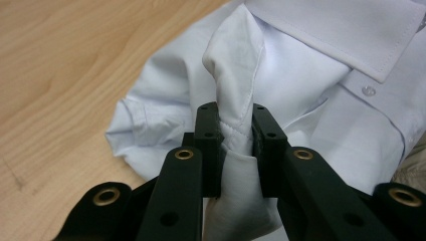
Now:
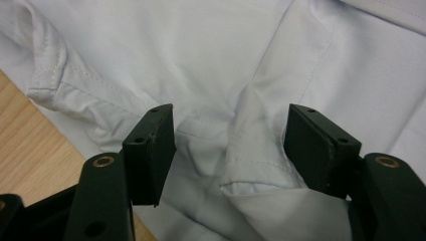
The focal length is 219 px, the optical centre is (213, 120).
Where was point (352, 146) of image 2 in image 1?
on the gripper
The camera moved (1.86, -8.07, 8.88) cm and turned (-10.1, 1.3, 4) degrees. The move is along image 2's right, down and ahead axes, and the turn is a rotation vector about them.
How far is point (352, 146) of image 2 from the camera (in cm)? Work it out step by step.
In image 1: it moves with the camera, so can't triangulate
Depth by eye: about 7.0 cm
